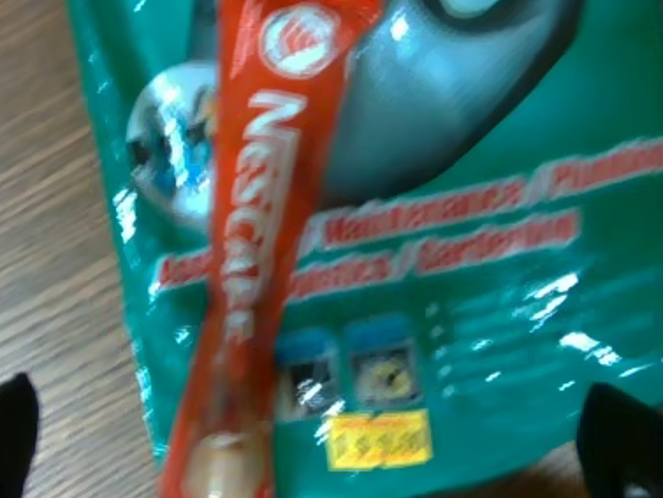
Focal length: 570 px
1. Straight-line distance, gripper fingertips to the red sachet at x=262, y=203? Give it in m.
0.045 metres in a straight line.
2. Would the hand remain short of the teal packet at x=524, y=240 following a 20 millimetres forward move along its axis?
Yep
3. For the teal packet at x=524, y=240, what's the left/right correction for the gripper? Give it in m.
Roughly 0.050 metres to the right for the teal packet at x=524, y=240.
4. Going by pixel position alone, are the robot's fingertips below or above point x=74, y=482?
In the photo, the robot's fingertips are above point x=74, y=482.
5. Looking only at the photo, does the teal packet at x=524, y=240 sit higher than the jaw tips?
Yep.
